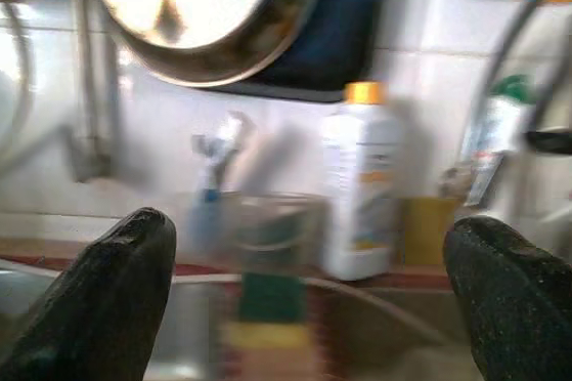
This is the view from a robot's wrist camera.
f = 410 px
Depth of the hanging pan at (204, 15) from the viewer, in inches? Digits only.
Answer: 16.7
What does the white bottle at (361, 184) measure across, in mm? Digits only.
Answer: 75
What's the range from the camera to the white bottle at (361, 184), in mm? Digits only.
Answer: 450
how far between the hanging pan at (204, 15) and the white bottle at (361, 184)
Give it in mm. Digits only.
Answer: 241
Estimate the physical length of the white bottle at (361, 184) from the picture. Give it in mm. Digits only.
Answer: 223
